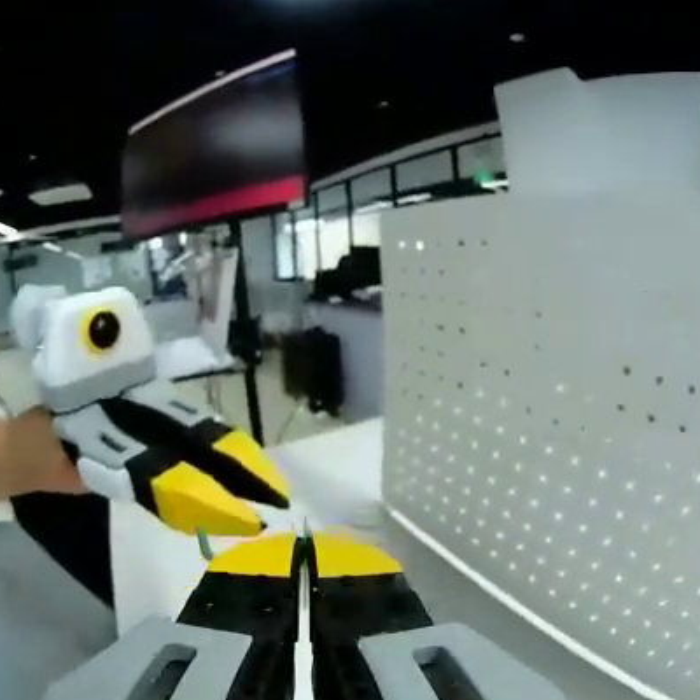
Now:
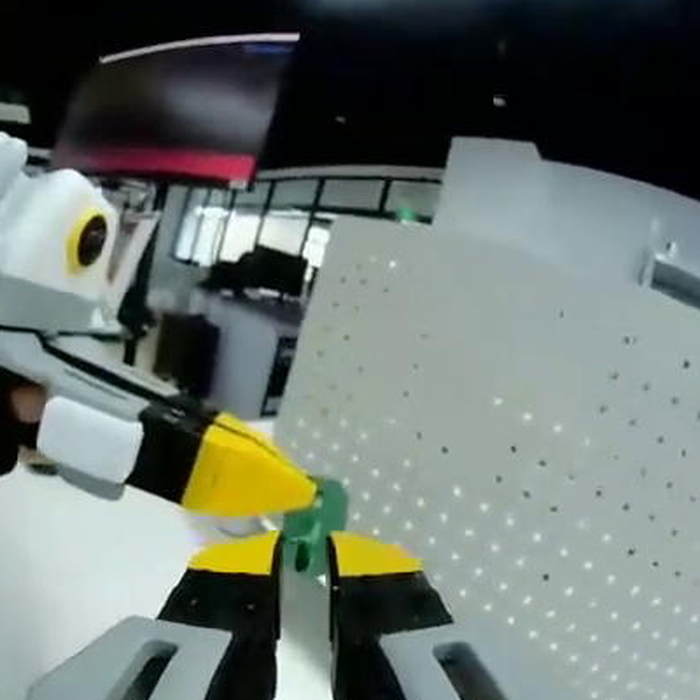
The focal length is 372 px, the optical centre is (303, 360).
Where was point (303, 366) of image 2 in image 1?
[393, 361]
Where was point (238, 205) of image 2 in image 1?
[324, 213]
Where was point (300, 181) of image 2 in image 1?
[371, 174]
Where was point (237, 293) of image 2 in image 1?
[345, 297]
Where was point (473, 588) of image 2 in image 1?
[580, 547]
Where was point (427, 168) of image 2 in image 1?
[485, 124]
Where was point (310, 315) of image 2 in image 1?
[386, 312]
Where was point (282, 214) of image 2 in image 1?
[367, 209]
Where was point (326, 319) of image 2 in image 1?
[400, 312]
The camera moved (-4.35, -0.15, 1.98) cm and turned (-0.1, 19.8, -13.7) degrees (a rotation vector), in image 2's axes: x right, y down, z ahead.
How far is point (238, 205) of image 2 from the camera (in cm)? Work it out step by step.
Same point in image 1: (324, 213)
Lens distortion: too large to triangulate
Depth: about 506.3 cm
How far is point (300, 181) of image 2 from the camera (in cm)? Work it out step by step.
Same point in image 1: (371, 174)
Lens distortion: too large to triangulate
Depth: about 466.4 cm
